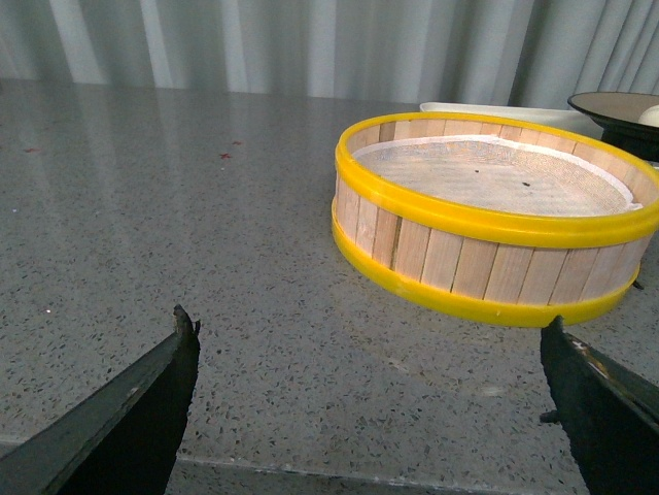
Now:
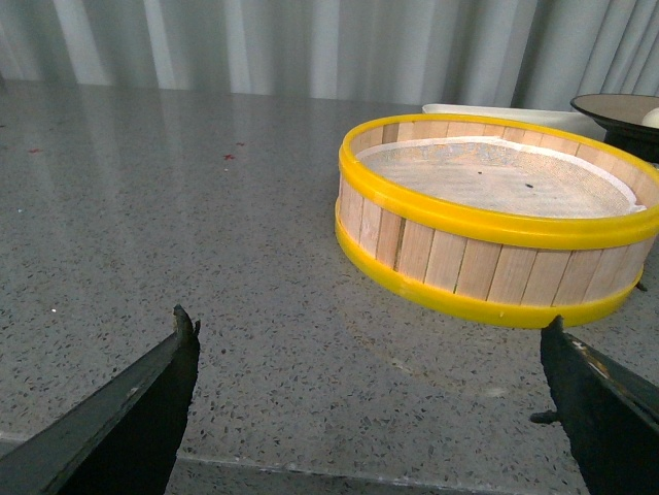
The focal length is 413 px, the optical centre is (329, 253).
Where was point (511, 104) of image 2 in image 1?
[508, 102]
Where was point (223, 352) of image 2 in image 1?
[219, 352]
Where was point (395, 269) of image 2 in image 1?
[392, 268]
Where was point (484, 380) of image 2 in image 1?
[480, 379]
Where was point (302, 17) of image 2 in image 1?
[299, 15]
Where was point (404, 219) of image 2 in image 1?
[400, 217]
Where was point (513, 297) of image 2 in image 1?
[509, 296]
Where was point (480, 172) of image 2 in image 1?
[477, 171]
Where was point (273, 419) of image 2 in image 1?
[268, 419]
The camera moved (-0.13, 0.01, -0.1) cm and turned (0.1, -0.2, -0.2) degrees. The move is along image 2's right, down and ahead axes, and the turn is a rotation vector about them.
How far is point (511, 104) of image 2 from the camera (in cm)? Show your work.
In image 1: (508, 102)
Lens distortion: small
Without the rotation = (508, 102) rotated by (-0.1, 0.2, 0.2) degrees = (510, 103)
Shift in x = 510 - 511 = -1 px, too small to triangulate
Estimated depth: about 75.3 cm
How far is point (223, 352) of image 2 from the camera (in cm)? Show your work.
In image 1: (219, 352)
Lens distortion: small
Without the rotation = (219, 352) rotated by (-0.1, 0.2, 0.2) degrees = (220, 352)
Shift in x = 220 - 223 = -3 px, too small to triangulate
Estimated depth: about 20.4 cm
